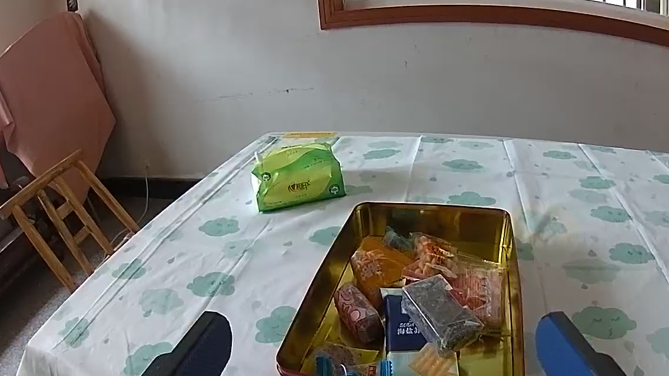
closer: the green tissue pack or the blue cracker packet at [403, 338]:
blue cracker packet
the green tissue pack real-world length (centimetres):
13.0
